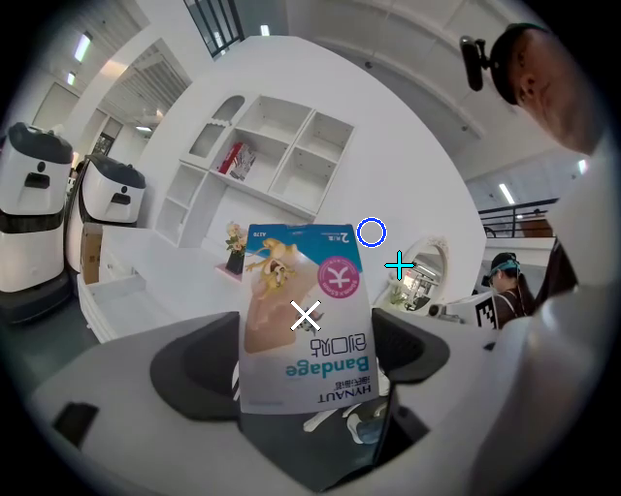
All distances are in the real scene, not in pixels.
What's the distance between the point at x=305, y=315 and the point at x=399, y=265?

116.1 centimetres

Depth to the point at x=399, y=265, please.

101.9 centimetres

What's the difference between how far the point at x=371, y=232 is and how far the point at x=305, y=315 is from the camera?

90.9 centimetres

